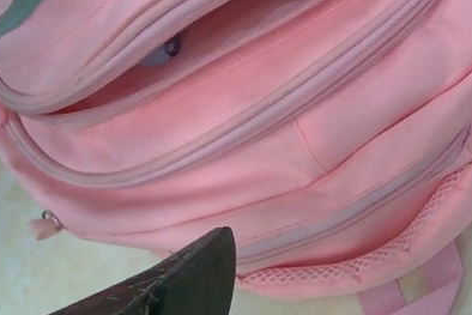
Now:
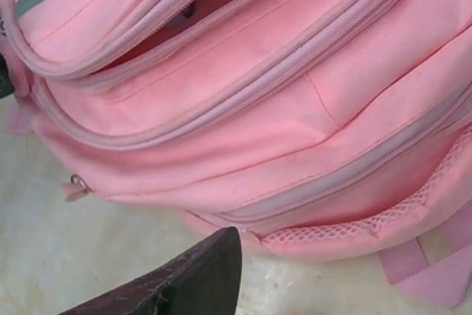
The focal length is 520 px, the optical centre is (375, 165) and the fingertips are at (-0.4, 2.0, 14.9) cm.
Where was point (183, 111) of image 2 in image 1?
[166, 152]
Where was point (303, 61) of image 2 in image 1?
[292, 108]
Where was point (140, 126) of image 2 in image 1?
[119, 164]
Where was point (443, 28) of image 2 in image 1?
[433, 81]
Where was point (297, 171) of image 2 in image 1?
[282, 217]
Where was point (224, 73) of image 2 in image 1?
[210, 115]
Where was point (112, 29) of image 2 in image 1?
[88, 63]
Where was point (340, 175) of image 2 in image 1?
[326, 223]
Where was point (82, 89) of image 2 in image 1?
[57, 125]
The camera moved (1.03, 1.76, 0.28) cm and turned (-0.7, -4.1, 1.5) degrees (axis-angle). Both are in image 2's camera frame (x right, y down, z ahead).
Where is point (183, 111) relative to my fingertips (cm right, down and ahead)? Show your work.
In image 1: (166, 152)
Lens distortion: small
With the camera's turn undone = (166, 152) rotated by (0.7, 4.1, -1.5) degrees = (208, 151)
Shift in y = 151 - 111 = 40 px
Pixels from centre = 151 - 165 = -14 px
Depth = (focal length * move down - pixels from centre * move ahead) / shift = (520 * 1.76 - (-14) * 0.28) / 40 = (915.2 - (-3.92)) / 40 = 919.12 / 40 = 23.0 cm
Right of the camera = (x - centre x) * depth / focal length = (183 - 375) * 23.0 / 520 = -8.5 cm
Down from the camera = (y - centre y) * depth / focal length = (111 - 165) * 23.0 / 520 = -2.4 cm
Offset = (right, down, depth) - fingertips = (-8.5, -2.4, 23.0) - (-0.4, 2.0, 14.9) = (-8.1, -4.4, 8.1) cm
Between the fingers? no
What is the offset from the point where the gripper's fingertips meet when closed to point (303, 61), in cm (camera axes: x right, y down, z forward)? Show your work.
In image 1: (292, 108)
Lens distortion: small
With the camera's turn undone = (292, 108) rotated by (0.7, 4.1, -1.5) degrees = (328, 104)
Shift in y = 104 - 61 = 43 px
Pixels from centre = 104 - 165 = -61 px
Depth = (focal length * move down - pixels from centre * move ahead) / shift = (520 * 1.76 - (-61) * 0.28) / 43 = (915.2 - (-17.08)) / 43 = 932.28 / 43 = 21.7 cm
Right of the camera = (x - centre x) * depth / focal length = (303 - 375) * 21.7 / 520 = -3.0 cm
Down from the camera = (y - centre y) * depth / focal length = (61 - 165) * 21.7 / 520 = -4.3 cm
Offset = (right, down, depth) - fingertips = (-3.0, -4.3, 21.7) - (-0.4, 2.0, 14.9) = (-2.6, -6.3, 6.8) cm
Between the fingers? no
